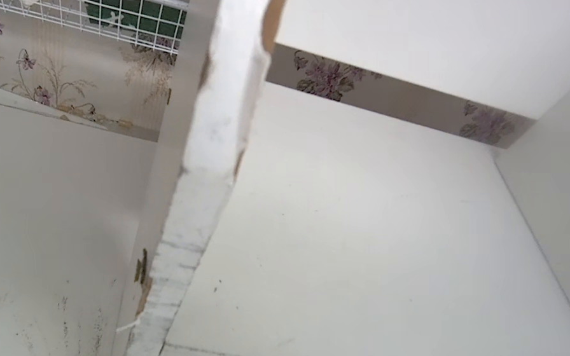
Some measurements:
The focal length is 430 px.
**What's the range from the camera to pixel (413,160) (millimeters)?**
roughly 242 millimeters

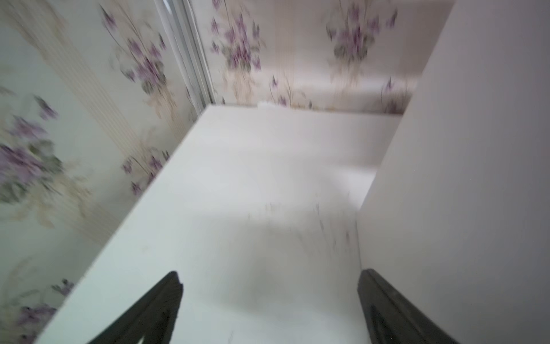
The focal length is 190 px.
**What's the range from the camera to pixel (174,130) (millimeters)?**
roughly 408 millimeters

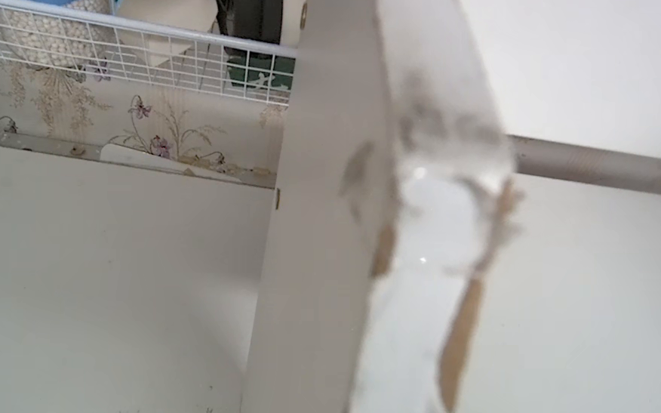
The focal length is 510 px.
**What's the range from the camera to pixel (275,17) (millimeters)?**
roughly 242 millimeters

